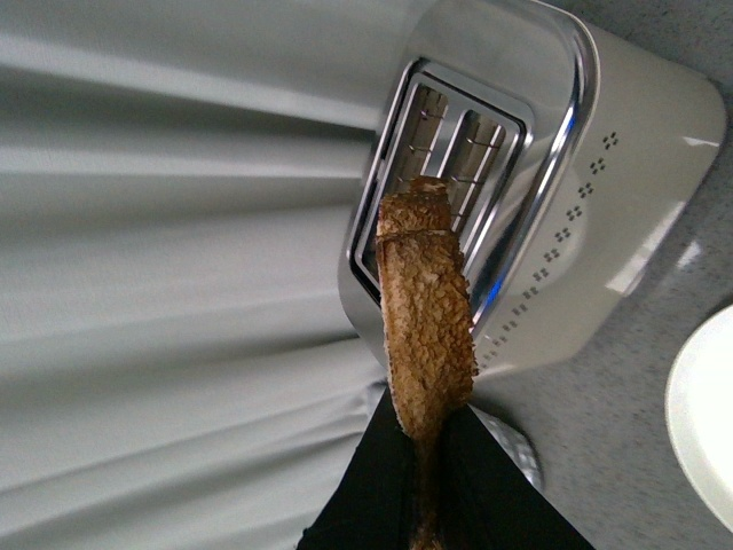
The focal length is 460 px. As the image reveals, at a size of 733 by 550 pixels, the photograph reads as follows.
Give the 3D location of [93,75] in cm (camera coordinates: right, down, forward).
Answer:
(-17.3, -13.0, 28.6)

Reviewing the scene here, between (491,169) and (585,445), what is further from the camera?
(585,445)

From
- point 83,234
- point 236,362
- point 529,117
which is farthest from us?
point 236,362

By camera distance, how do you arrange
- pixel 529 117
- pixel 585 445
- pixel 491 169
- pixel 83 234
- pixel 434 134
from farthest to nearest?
pixel 585 445, pixel 83 234, pixel 434 134, pixel 491 169, pixel 529 117

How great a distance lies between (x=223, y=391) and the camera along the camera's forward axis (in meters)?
0.485

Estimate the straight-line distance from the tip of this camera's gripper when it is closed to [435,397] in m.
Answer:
0.021

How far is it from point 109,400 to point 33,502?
4.45 inches

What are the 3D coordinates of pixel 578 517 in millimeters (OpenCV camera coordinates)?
(195, 217, 415)

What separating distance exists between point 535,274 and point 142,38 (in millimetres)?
284

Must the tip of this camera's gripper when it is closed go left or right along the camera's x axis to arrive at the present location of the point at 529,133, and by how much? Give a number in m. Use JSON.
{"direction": "right", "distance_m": 0.073}

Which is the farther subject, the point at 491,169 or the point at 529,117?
the point at 491,169

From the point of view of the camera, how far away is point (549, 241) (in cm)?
24.7

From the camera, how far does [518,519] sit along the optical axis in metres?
0.061

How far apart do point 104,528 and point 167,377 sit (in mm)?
178

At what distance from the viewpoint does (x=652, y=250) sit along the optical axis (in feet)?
1.052

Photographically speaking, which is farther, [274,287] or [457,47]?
[274,287]

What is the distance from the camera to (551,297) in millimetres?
286

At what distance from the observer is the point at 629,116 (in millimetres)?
225

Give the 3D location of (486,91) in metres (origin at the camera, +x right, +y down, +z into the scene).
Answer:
(0.065, -0.104, 0.248)

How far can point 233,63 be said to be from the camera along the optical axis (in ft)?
1.047

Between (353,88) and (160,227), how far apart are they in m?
0.191

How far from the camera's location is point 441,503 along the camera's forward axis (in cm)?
7.5

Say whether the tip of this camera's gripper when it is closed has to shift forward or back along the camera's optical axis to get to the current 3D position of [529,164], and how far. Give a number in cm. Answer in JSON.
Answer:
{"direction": "forward", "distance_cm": 12.6}

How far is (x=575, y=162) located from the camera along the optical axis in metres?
0.220

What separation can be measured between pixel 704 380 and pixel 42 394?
0.510 m

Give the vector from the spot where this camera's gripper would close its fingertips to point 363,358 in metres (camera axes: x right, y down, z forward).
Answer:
(-0.012, 0.074, 0.473)

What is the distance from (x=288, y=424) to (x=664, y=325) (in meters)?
0.412
